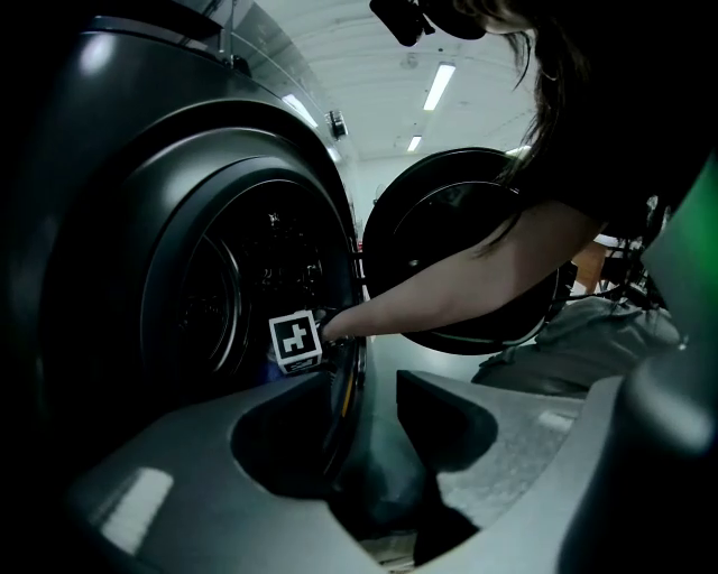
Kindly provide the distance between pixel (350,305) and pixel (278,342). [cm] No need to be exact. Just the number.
22

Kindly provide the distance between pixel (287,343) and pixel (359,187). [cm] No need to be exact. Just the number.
528

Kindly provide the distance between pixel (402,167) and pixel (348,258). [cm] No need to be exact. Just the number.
540

